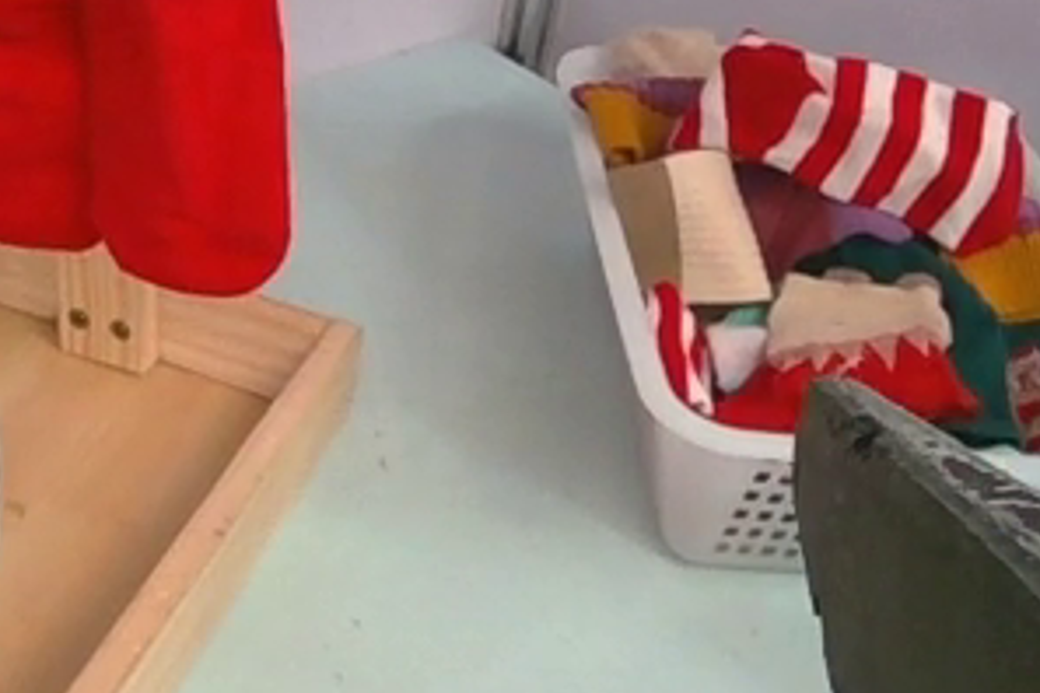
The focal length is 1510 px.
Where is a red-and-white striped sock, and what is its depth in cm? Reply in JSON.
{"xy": [901, 141], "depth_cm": 70.2}
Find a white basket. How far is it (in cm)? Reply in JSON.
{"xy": [716, 463], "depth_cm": 60.6}
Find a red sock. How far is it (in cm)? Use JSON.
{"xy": [180, 33], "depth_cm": 45.9}
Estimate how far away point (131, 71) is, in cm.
47.5
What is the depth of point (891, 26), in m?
0.924
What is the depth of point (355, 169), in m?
0.913
